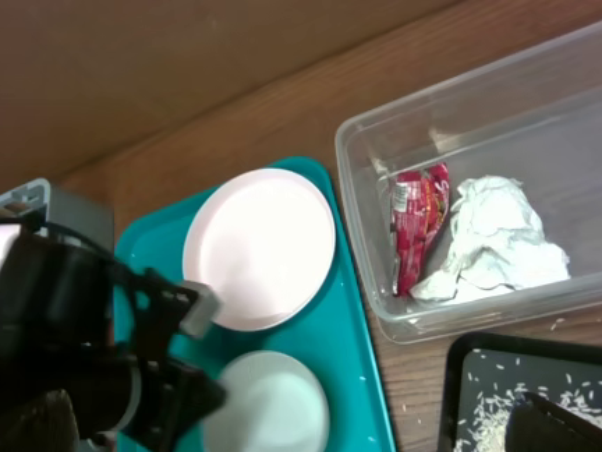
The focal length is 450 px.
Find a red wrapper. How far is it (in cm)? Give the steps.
Location: (421, 189)
Endpoints: (393, 229), (439, 229)
Size in pixels = 439 - 393 = 46 px
True size: about 4.3 cm
Depth = focal length * true size / size in pixels = 450 * 4.3 / 46 = 42.1 cm
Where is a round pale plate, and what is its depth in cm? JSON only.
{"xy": [259, 244], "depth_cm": 51.6}
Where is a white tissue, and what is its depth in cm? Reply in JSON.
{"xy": [502, 260], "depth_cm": 38.6}
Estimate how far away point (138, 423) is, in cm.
33.9
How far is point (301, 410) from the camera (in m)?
0.434
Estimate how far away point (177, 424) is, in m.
0.338
